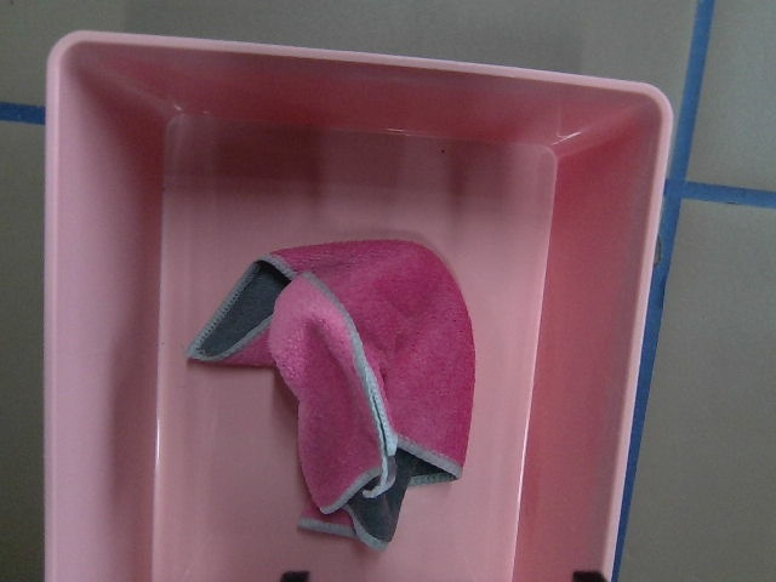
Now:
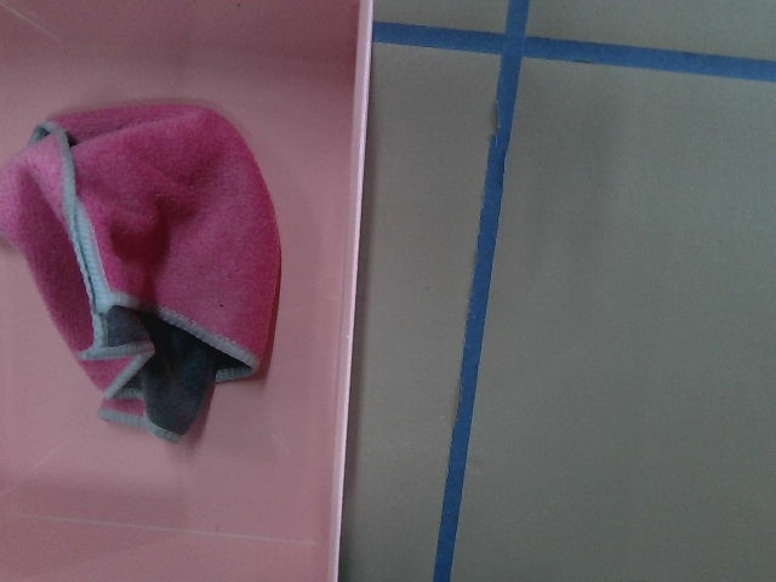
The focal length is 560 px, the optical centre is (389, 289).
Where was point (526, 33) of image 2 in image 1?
[686, 178]
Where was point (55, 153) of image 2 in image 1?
[333, 306]
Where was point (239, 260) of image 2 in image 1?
[449, 380]
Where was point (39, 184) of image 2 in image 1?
[326, 338]
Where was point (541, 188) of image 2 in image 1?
[695, 308]
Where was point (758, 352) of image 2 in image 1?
out of view
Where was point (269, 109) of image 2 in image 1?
[467, 242]
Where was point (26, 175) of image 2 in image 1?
[312, 328]
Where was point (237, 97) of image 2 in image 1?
[438, 231]
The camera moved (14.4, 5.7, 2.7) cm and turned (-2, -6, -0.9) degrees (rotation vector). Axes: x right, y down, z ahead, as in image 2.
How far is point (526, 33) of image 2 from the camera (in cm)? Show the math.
Match in image 1: (686, 178)
Lens distortion: small
Corrected for the turn = (686, 178) rotated by (2, 6, 0.9) degrees = (771, 155)
Disparity in x = 771 - 526 = 245 px
Pixels from centre = 771 - 389 = 382 px
Depth = (focal length × move right - pixels from centre × move ahead) / disparity = (560 × 14.4 - 382 × 2.7) / 245 = (8064 - 1031.4) / 245 = 7032.6 / 245 = 28.7 cm
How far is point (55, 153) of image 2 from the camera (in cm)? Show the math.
Match in image 1: (333, 306)
Lens distortion: small
Corrected for the turn = (333, 306) rotated by (2, 6, 0.9) degrees = (392, 286)
Disparity in x = 392 - 55 = 337 px
Pixels from centre = 392 - 389 = 3 px
Depth = (focal length × move right - pixels from centre × move ahead) / disparity = (560 × 14.4 - 3 × 2.7) / 337 = (8064 - 8.1) / 337 = 8055.9 / 337 = 23.9 cm
